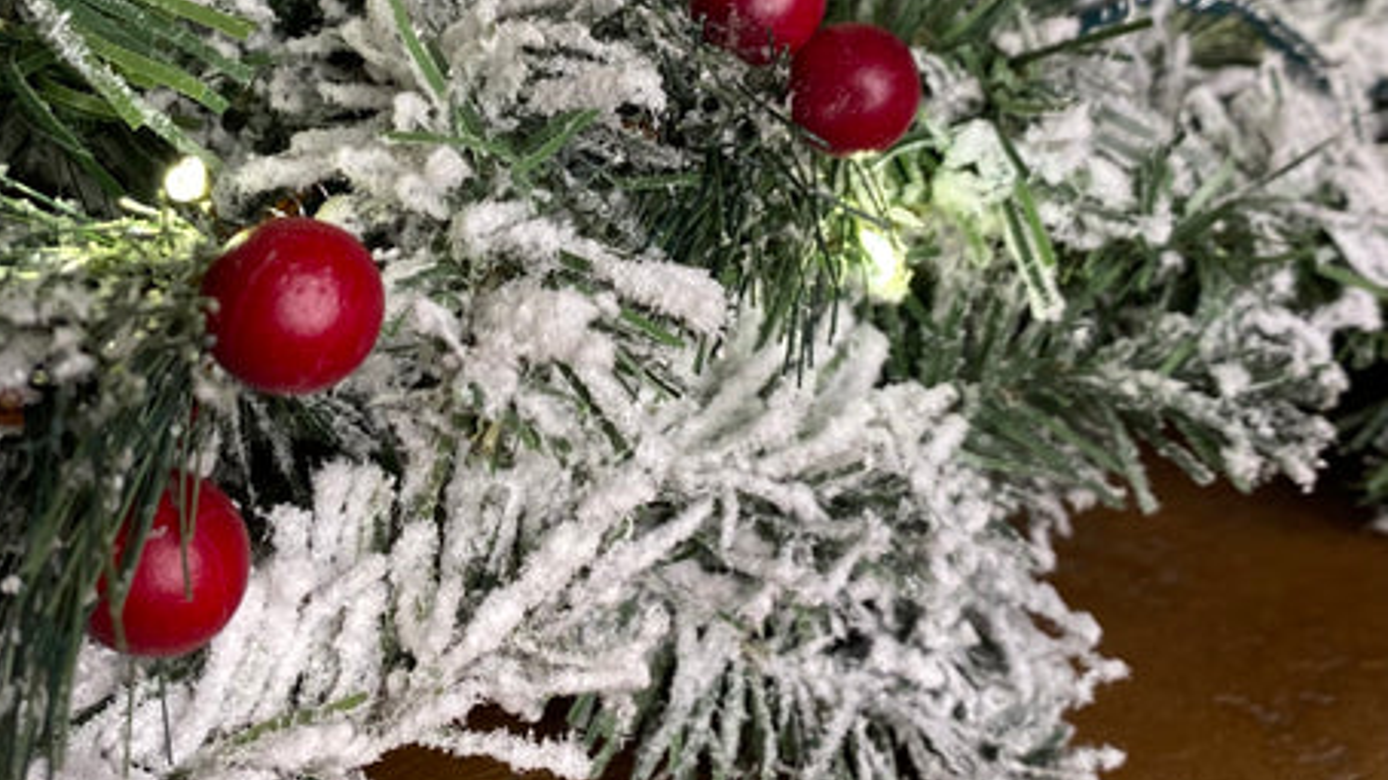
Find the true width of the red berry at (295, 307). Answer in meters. 0.018 m
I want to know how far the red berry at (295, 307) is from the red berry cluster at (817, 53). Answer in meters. 0.086 m
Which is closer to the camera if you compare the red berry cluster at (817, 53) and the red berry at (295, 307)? The red berry
